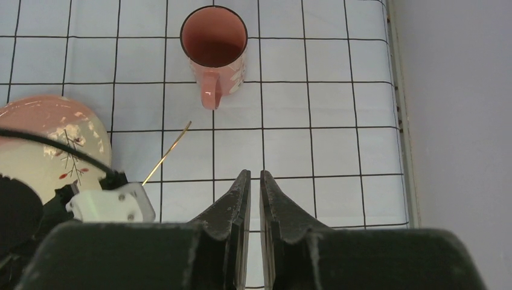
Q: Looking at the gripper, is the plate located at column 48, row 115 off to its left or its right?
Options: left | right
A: left
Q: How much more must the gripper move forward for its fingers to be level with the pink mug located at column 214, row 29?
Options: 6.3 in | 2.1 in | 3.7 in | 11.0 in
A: 11.0 in
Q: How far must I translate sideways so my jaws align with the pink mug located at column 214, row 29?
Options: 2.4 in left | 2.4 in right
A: 2.4 in left
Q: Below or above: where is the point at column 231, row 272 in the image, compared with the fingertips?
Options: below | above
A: below
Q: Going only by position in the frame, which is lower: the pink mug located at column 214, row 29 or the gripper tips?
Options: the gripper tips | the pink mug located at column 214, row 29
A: the gripper tips
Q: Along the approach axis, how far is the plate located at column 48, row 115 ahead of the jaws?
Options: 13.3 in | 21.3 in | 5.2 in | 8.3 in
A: 8.3 in
